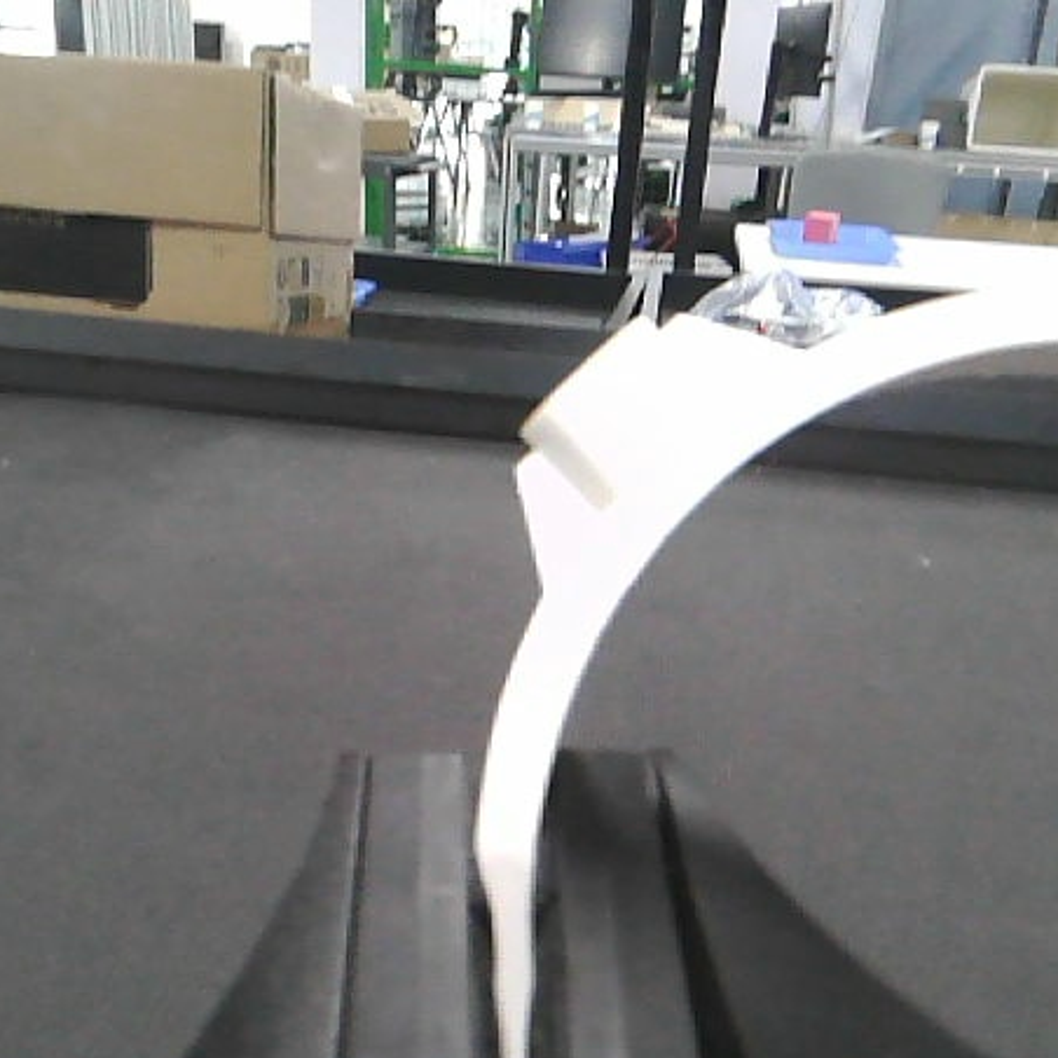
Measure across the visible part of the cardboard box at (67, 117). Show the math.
Actual size ≈ 12.6 cm
Edge pixels: (59, 208), (73, 57)
Size in pixels = √((73 − 59)² + (208 − 57)²) = 152 px
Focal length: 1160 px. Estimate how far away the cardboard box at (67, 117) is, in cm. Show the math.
Distance from the camera = focal length × actual size ÷ size in pixels = 1160 × 12.6 ÷ 152 = 96.2 cm
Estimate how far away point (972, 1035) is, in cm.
42.9
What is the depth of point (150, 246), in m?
1.02
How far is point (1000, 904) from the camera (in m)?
0.49
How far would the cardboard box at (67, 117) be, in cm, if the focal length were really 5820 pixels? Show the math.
Distance from the camera = focal length × actual size ÷ size in pixels = 5820 × 12.6 ÷ 152 = 482.4 cm
